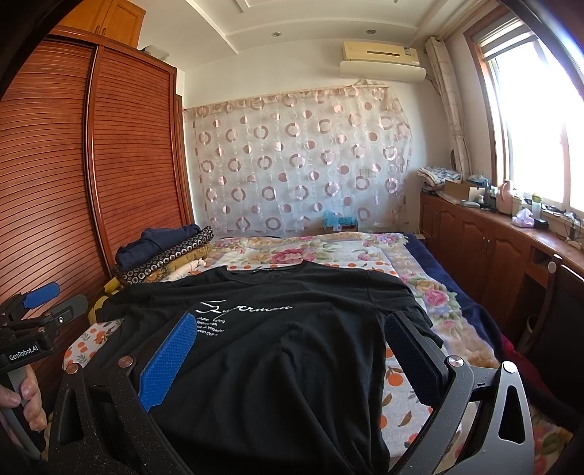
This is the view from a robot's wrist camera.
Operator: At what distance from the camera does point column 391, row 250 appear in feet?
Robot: Maybe 4.1ft.
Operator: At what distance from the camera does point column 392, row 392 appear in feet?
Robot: Maybe 0.7ft.
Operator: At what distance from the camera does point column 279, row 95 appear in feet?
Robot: Maybe 6.0ft.
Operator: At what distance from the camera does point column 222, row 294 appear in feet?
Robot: Maybe 1.5ft.
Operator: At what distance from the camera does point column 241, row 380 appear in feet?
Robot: Maybe 0.8ft.
